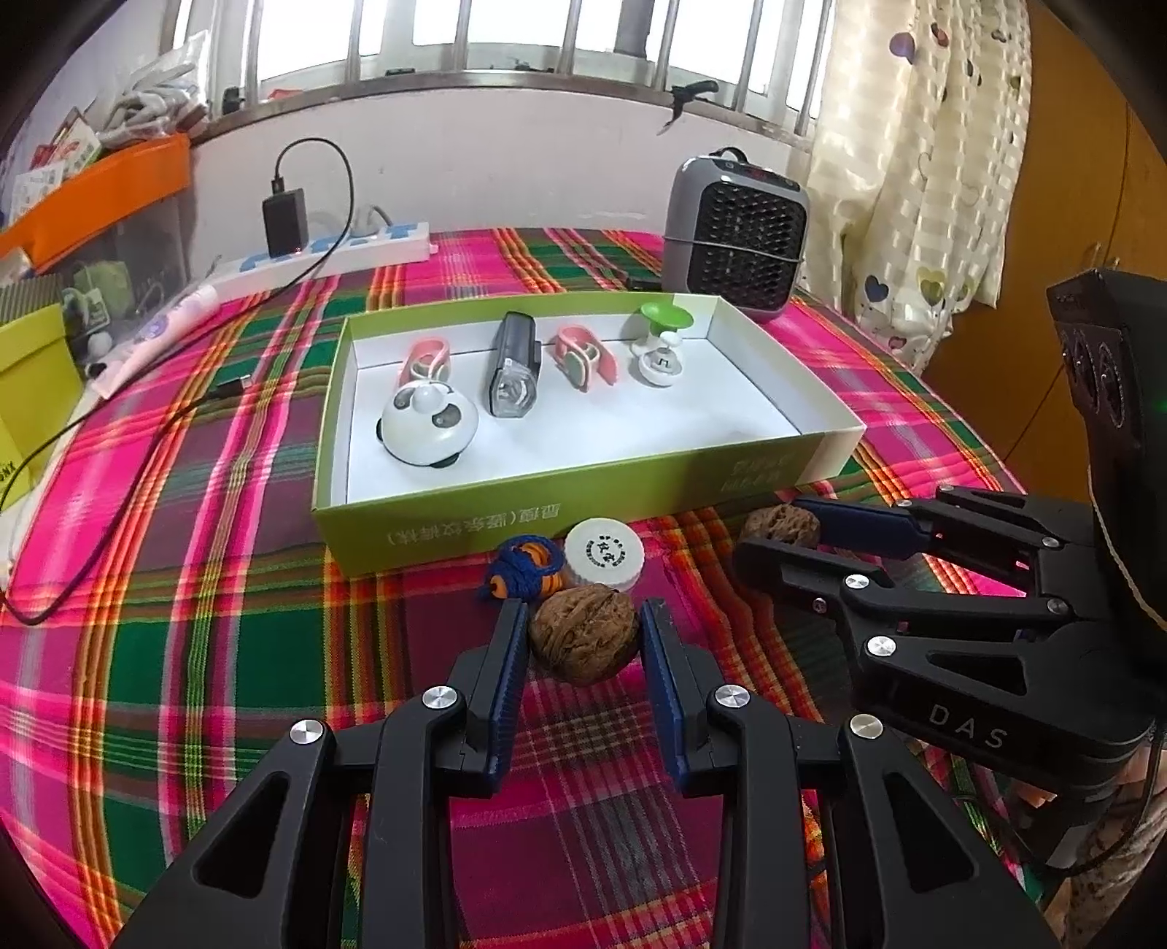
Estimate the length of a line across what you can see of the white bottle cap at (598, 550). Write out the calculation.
Actual size: about 2.6 cm
Edges: (564, 543), (644, 561)
Apparent size = sqrt((644 - 564)^2 + (561 - 543)^2) = 82 px
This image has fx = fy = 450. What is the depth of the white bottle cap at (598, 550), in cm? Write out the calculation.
Depth = focal length * actual size / apparent size = 450 * 2.6 / 82 = 14.3 cm
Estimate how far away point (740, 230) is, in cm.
27.7
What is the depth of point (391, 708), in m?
0.117
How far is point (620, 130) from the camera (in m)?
0.462
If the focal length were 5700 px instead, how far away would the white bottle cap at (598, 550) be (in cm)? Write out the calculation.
Depth = focal length * actual size / apparent size = 5700 * 2.6 / 82 = 180.7 cm
